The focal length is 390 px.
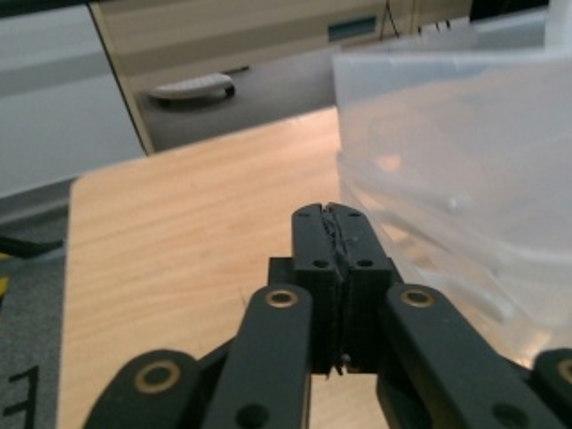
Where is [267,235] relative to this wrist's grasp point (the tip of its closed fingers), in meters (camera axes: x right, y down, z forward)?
(-0.028, 0.013, 0.278)

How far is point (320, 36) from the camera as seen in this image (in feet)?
4.956

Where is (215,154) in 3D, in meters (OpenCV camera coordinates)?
(-0.093, -0.078, 0.509)

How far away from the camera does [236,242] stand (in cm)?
38.8

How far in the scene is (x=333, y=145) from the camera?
1.652 feet

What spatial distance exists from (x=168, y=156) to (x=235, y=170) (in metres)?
0.103

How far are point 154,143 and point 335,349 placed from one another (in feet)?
5.816

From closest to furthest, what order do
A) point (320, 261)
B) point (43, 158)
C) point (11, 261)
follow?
point (320, 261)
point (11, 261)
point (43, 158)

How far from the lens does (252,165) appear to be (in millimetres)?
484

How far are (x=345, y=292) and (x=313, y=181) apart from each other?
1.221 feet

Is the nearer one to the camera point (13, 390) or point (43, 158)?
point (13, 390)

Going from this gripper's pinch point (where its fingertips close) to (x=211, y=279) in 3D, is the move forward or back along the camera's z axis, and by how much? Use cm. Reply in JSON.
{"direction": "forward", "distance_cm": 24.0}

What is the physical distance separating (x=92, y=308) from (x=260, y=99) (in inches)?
69.06

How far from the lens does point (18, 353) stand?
0.983m

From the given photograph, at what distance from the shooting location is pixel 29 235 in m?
1.335

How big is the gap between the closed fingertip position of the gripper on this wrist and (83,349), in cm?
28.1

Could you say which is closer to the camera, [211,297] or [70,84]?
[211,297]

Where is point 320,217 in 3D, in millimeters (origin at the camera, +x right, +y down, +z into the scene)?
(10, 1, 112)

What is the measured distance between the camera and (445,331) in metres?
0.064

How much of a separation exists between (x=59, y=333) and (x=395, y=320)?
3.839ft

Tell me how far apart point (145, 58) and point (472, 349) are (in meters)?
1.475

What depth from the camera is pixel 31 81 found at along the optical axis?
1.213 meters

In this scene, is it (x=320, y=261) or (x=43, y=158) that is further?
(x=43, y=158)

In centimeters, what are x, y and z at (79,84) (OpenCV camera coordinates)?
(-68.2, -42.9, 127.2)

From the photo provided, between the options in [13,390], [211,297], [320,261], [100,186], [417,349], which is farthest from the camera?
[13,390]

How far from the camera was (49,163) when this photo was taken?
1385 mm

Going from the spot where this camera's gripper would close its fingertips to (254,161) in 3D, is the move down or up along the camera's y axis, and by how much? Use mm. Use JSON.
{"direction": "up", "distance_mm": 74}
